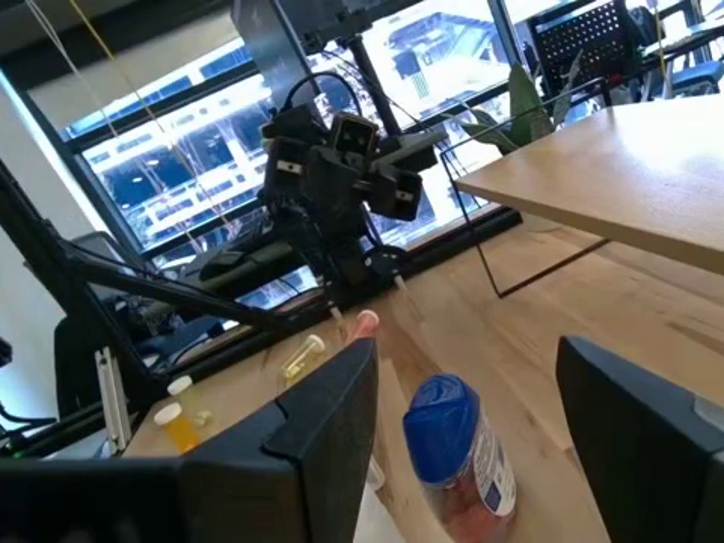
up-down alignment to the bottle at pixel (460,462), tool frame = Down: 127 millimetres
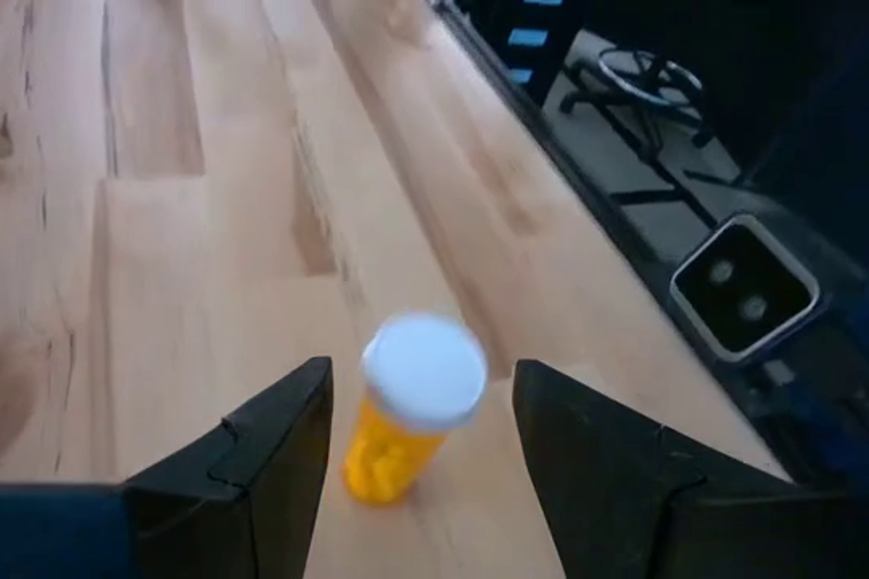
up-down alignment to the pale yellow bottle, tool frame = Up: 3 millimetres
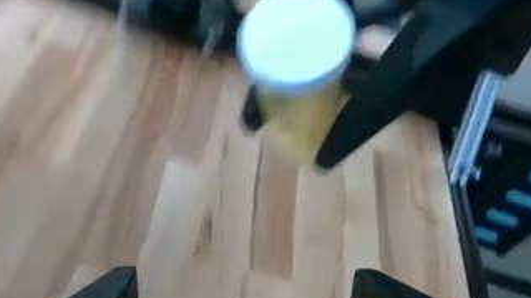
up-down alignment to the pale yellow bottle at pixel (296,28), tool frame = Up: 50 millimetres
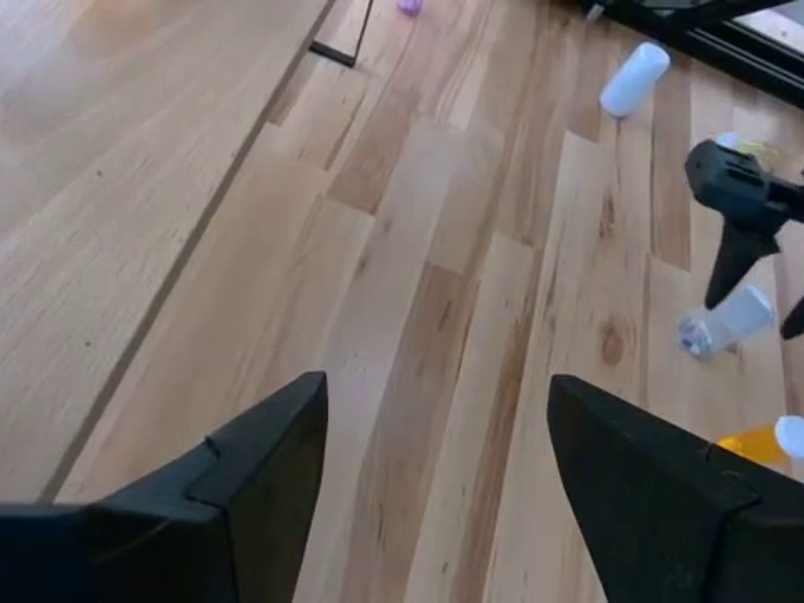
up-down alignment to the small yellow bottle at pixel (781,441), tool frame = Down: 140 millimetres
